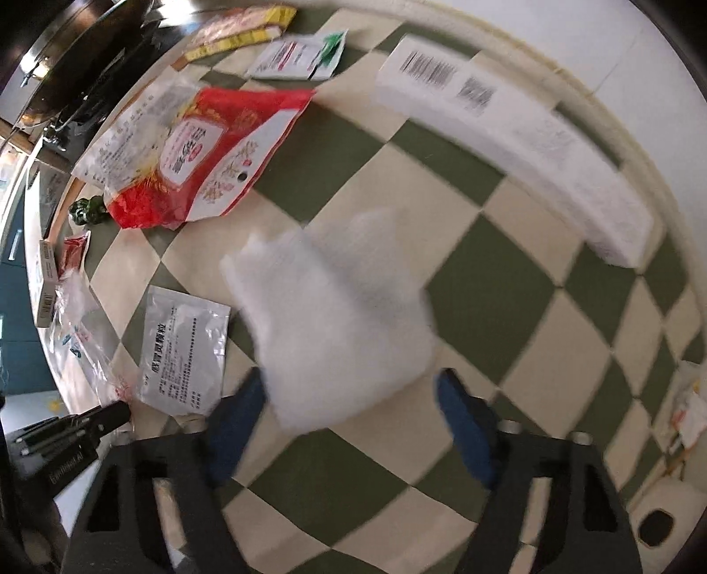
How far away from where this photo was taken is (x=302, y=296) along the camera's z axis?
0.432 ft

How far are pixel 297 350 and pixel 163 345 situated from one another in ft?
0.33

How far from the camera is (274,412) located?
140 millimetres

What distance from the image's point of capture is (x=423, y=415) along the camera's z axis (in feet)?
0.44

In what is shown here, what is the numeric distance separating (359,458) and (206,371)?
10.3 centimetres

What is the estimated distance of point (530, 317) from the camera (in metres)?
0.13

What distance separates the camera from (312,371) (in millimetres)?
126

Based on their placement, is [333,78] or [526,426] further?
[333,78]

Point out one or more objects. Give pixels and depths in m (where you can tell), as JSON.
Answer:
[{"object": "crumpled white tissue", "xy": [335, 318], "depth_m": 0.129}, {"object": "pan", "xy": [71, 58]}, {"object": "long white box", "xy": [517, 132], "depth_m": 0.105}]

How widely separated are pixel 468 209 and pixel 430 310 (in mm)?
61

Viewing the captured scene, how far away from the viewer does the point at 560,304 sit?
0.421 feet

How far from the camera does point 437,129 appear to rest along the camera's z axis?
0.14 metres

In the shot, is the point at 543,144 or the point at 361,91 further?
the point at 361,91

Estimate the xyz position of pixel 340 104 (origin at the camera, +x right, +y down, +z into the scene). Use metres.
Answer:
(-0.008, -0.128, 0.148)

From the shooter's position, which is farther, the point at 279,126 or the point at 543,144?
the point at 279,126

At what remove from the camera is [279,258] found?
0.456 ft

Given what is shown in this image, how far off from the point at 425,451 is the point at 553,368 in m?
0.09

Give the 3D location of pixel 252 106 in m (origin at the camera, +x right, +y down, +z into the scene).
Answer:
(-0.070, -0.135, 0.148)
